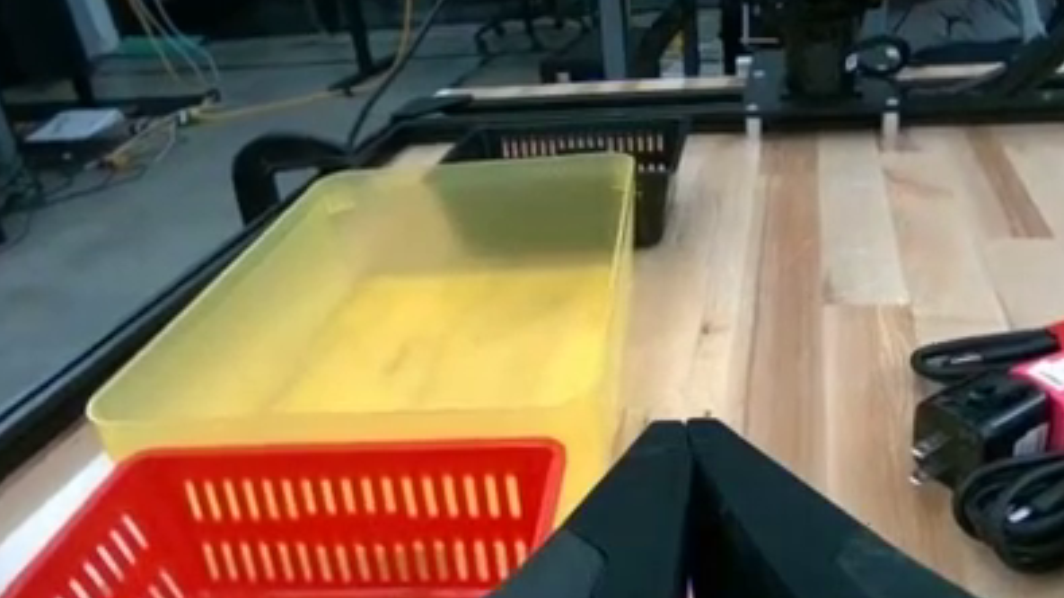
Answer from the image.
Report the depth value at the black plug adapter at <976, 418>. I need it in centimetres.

The depth of the black plug adapter at <976, 418> is 31 centimetres.

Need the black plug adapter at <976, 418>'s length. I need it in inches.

The actual length of the black plug adapter at <976, 418> is close to 2 inches.

